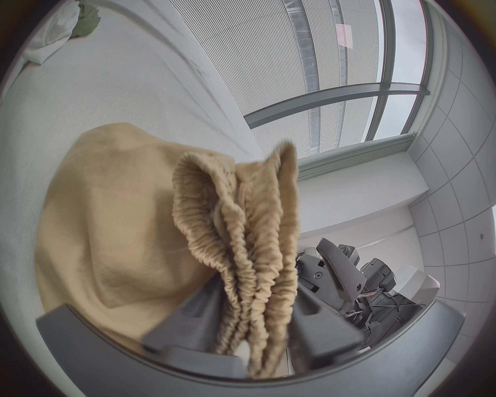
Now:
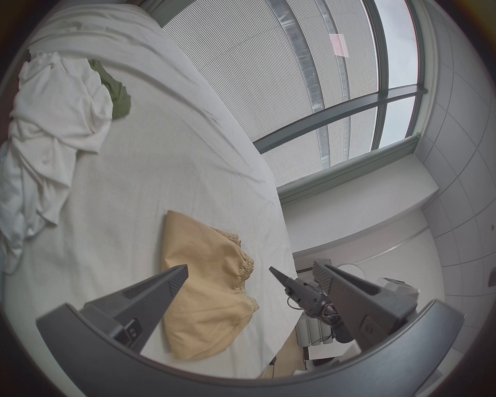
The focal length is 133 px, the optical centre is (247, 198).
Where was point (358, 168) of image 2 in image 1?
[347, 158]
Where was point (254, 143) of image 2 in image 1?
[243, 116]
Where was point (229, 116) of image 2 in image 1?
[217, 80]
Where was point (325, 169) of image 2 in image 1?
[314, 155]
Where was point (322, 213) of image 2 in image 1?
[306, 200]
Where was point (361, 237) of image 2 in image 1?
[343, 228]
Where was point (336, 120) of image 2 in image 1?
[331, 104]
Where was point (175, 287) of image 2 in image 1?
on the gripper
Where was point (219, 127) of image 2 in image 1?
[203, 81]
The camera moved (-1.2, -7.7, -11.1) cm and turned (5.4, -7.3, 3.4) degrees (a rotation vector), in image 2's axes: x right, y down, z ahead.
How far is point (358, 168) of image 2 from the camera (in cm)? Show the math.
In image 1: (347, 158)
Lens distortion: too large to triangulate
Estimated depth ≈ 152.9 cm
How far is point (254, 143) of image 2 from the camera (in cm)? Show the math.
In image 1: (243, 116)
Lens distortion: too large to triangulate
Estimated depth ≈ 136.5 cm
